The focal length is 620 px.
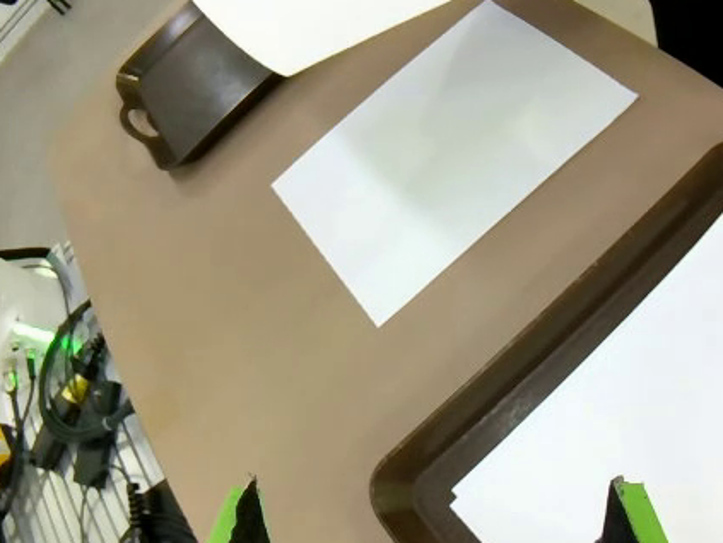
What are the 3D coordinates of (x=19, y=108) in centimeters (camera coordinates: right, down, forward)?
(-203.0, -97.5, 318.2)

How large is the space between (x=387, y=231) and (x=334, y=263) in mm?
55

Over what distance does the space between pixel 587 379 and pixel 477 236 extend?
0.150 m

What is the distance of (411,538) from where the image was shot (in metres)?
0.399

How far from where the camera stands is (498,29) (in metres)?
0.573

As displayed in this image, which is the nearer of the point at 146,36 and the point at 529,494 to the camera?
the point at 529,494

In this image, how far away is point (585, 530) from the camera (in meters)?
0.363

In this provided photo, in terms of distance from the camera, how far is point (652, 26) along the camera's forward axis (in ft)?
4.993

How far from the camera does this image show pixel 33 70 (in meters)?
3.327

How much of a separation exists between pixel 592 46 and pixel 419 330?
1.003 feet

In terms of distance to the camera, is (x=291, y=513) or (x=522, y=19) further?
(x=522, y=19)

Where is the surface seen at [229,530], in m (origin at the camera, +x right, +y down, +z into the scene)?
(-0.029, 0.053, 0.119)

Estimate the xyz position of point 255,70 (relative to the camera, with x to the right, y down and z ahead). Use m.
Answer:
(-0.129, -0.239, 0.706)

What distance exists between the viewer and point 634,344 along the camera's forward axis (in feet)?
1.303

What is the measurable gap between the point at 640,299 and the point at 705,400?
0.283 ft

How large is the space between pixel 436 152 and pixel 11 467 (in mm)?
795

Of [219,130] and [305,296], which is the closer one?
[305,296]

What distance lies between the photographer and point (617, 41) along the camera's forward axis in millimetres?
506

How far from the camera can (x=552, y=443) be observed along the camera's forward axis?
15.61 inches

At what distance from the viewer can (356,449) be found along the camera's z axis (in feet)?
1.530

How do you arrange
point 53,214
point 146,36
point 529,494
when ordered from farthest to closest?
point 53,214
point 146,36
point 529,494

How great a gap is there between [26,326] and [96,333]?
126 mm

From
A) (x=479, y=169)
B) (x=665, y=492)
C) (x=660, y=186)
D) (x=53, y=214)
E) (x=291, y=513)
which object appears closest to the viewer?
(x=665, y=492)
